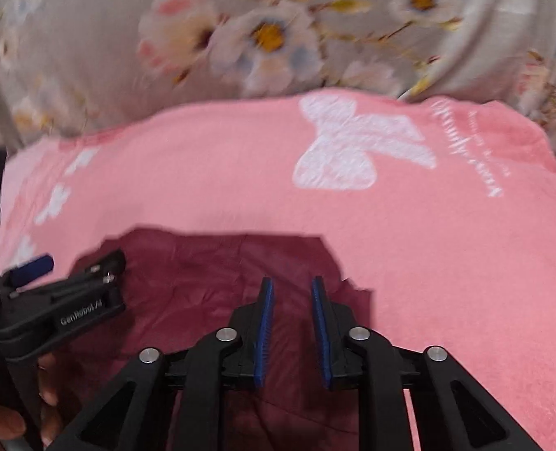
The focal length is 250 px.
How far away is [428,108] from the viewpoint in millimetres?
412

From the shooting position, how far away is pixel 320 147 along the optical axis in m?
0.36

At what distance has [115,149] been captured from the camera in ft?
1.51

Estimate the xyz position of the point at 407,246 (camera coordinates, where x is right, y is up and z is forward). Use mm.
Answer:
(128, -22, 230)

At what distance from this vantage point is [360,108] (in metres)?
0.43

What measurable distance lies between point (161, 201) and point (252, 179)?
13.4cm

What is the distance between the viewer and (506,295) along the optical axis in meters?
0.17

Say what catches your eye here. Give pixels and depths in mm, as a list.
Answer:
- white bow (354,144): 354 mm

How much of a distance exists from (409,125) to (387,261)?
32.3 cm

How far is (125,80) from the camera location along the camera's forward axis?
40.7 centimetres

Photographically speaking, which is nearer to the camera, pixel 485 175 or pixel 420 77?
pixel 485 175

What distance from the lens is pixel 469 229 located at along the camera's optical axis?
0.23m

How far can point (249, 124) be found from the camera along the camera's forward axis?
0.42 m

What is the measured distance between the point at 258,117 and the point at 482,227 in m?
0.40

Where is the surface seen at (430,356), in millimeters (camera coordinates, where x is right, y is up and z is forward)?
(46, -40, 60)

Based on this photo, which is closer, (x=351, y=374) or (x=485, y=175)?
(x=351, y=374)

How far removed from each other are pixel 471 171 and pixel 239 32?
45.8 cm

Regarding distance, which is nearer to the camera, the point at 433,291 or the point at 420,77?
the point at 433,291
